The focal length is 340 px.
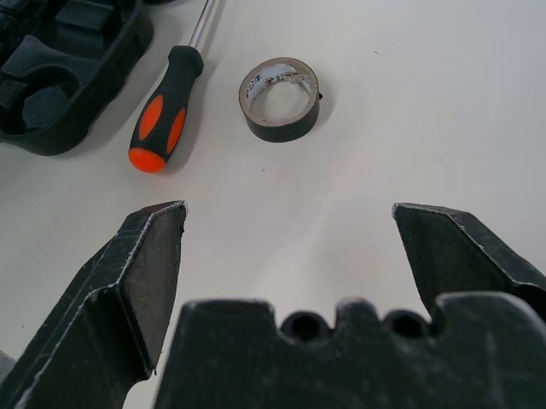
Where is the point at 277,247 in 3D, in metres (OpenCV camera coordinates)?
(0.004, 0.025, 0.181)

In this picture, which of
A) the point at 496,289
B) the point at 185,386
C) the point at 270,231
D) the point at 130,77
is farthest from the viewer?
the point at 130,77

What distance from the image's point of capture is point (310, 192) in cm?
19.1

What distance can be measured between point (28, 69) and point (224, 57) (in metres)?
0.14

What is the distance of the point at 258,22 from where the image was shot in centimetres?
23.9

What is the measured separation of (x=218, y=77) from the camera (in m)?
0.23

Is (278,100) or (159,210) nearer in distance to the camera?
(159,210)

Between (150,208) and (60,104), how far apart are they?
0.633 ft

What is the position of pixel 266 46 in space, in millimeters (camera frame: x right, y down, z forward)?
(-2, -106, 232)

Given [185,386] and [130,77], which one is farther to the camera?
[130,77]

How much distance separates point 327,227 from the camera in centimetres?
18.1

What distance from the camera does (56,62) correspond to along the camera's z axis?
233 mm

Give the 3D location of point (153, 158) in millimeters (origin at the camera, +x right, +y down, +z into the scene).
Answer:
(-70, -26, 205)

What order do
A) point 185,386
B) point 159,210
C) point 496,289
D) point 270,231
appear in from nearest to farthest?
point 185,386, point 496,289, point 159,210, point 270,231

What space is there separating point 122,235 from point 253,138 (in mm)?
149

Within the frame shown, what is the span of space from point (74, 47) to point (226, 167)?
0.16 meters

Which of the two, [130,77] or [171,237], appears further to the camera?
[130,77]

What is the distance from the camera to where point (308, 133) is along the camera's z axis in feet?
0.68

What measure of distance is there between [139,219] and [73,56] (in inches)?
8.56

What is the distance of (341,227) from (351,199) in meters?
0.02

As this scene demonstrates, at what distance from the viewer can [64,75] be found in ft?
0.77

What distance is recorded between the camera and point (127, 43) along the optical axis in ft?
0.78

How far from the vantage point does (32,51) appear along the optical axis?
0.24 meters
